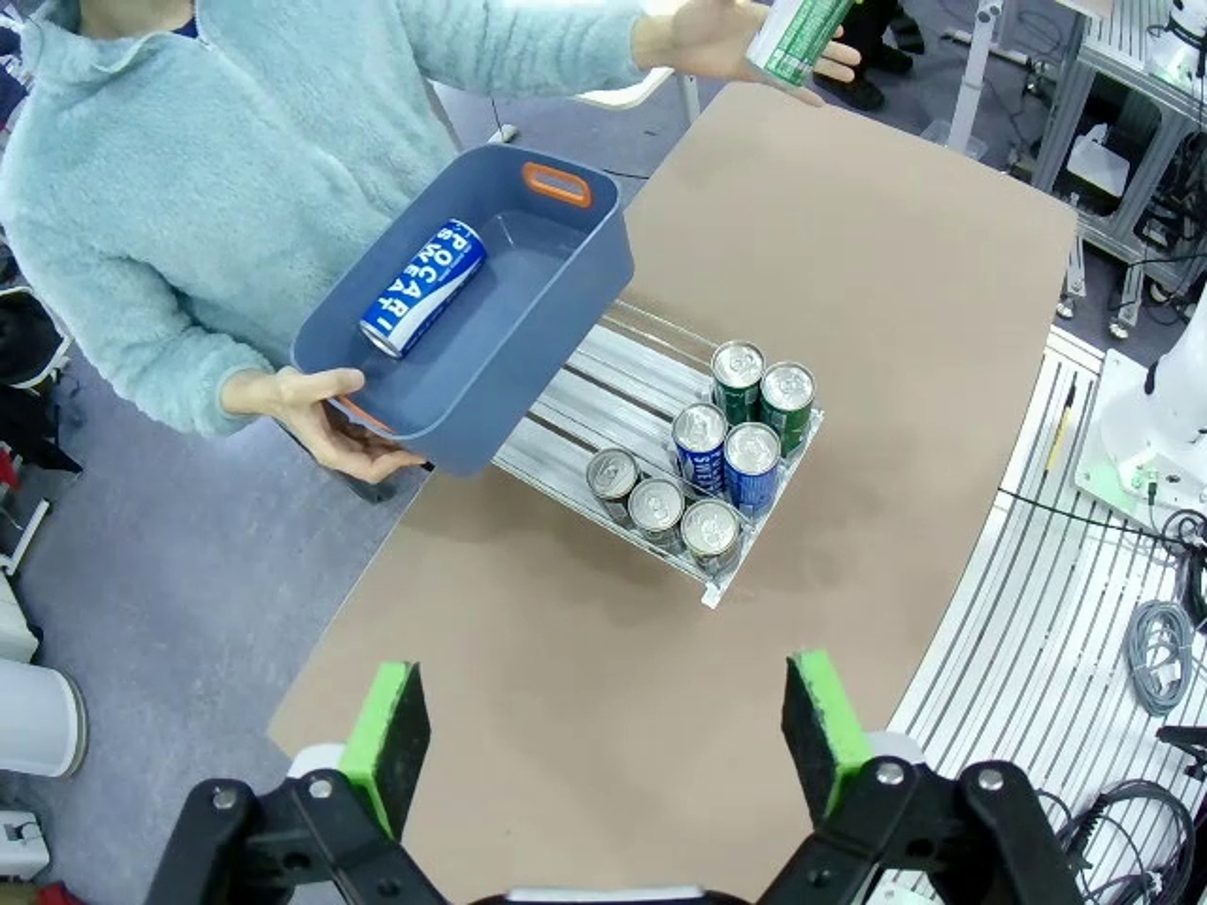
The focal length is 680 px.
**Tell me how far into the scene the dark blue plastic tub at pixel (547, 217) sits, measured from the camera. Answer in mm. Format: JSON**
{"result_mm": 664}

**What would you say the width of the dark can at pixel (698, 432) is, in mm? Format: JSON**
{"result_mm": 43}

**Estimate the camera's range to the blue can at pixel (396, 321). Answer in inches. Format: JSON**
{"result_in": 23.6}

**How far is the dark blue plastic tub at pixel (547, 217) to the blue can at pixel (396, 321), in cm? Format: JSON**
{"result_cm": 19.1}

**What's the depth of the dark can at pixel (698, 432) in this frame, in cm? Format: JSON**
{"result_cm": 61.7}

